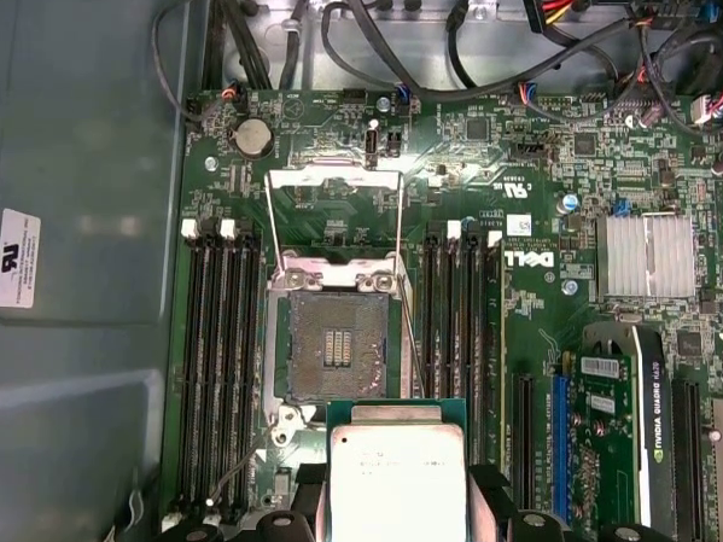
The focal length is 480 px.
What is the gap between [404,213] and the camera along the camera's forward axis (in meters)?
0.259

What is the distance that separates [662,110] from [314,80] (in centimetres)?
19.1

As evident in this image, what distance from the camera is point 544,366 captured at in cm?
24.6

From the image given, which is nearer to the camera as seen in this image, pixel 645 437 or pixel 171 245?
pixel 645 437

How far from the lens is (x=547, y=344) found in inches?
9.73

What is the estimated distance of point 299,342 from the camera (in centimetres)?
24.9

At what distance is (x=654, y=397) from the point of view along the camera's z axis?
17.6cm

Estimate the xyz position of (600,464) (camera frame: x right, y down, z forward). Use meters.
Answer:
(0.099, 0.080, 0.195)

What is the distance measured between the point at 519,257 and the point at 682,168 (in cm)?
10.1

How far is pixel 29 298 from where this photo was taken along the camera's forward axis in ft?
0.509

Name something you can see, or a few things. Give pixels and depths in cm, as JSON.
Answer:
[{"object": "green motherboard", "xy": [543, 308], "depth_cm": 25.0}, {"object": "cpu cover", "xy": [334, 213], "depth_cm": 26.0}]

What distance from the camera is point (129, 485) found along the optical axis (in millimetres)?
226

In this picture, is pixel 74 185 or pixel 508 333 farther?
pixel 508 333

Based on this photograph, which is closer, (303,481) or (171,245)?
(303,481)

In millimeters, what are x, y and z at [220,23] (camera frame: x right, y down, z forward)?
(-85, -150, 290)

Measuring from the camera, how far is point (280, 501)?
241 mm

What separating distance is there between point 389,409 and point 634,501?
0.323 ft
